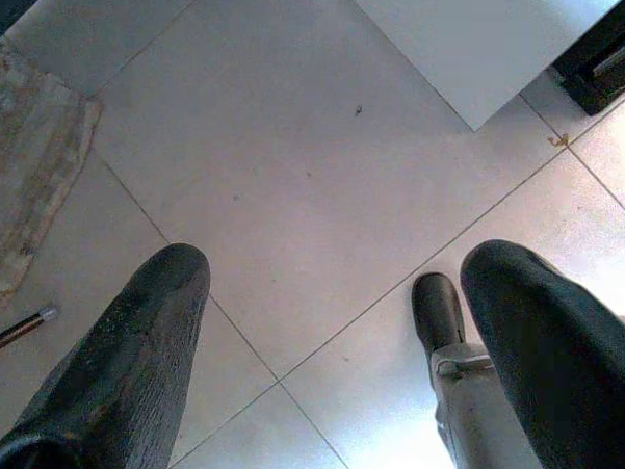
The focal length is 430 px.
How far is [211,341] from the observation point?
67.7cm

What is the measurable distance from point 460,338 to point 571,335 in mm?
552

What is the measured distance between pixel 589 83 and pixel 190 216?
1.988 feet

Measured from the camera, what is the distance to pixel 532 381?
75mm

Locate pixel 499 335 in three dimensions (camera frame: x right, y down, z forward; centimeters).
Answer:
(3.9, 2.1, 8.8)

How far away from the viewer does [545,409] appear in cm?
7.2

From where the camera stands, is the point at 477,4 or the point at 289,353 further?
the point at 289,353

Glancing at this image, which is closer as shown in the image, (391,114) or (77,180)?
(391,114)

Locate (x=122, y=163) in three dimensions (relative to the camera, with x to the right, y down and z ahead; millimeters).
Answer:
(-322, -120, 712)

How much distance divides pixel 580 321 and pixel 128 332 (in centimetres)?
7.2

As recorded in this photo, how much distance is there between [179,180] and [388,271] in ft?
1.205

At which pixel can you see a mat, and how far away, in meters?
[23,186], 0.734 meters

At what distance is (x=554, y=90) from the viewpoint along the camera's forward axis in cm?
61.6

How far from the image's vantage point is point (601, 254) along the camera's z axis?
605mm

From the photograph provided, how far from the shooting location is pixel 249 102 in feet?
2.221

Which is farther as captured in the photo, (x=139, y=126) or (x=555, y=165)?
(x=139, y=126)

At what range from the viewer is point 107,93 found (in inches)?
28.10

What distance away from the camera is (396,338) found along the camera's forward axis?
2.108 feet
